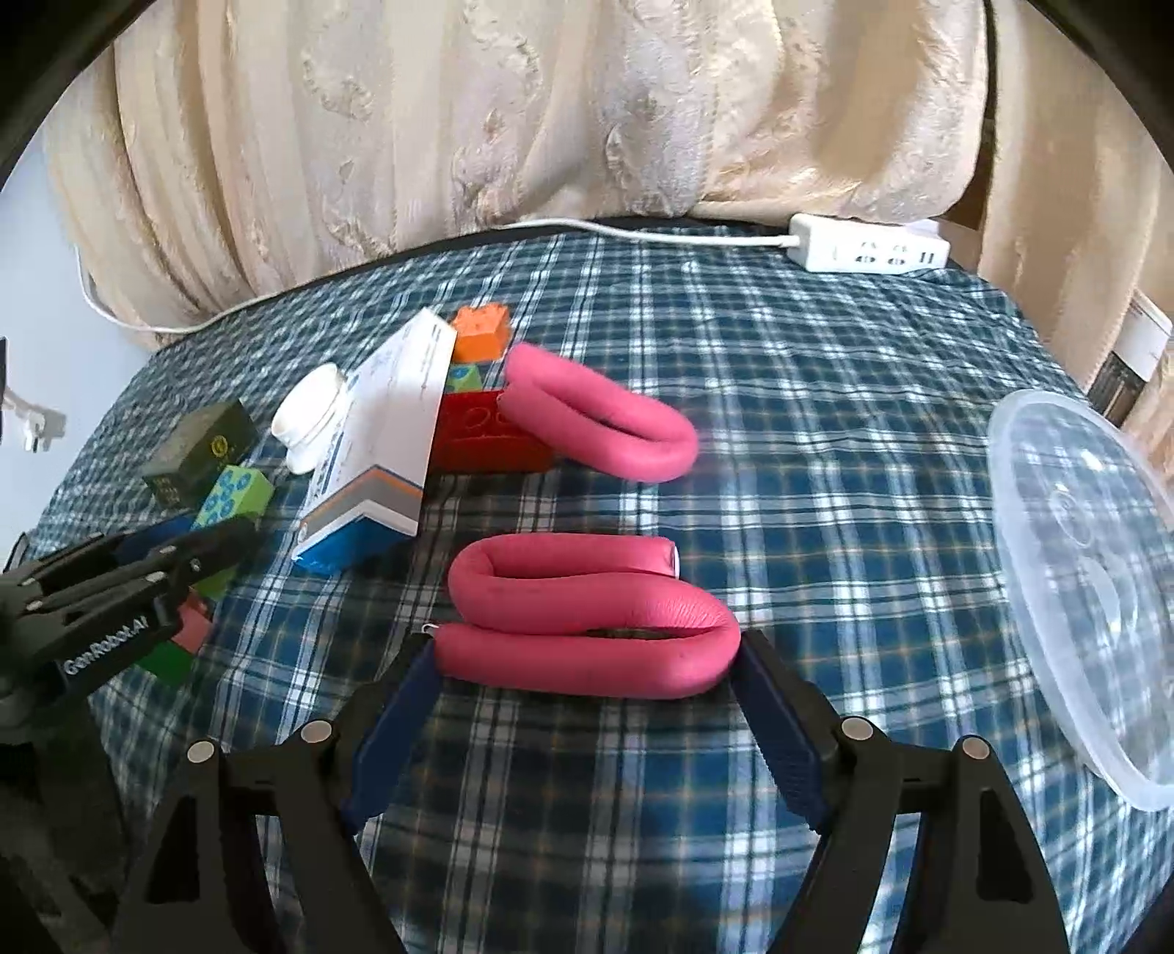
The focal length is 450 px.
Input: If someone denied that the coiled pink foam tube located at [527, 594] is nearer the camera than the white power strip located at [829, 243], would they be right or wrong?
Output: Wrong
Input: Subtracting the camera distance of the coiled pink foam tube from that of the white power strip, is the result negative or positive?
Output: Positive
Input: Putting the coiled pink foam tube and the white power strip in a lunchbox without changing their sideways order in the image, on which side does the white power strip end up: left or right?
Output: Right
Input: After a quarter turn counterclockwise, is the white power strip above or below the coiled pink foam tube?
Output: Above
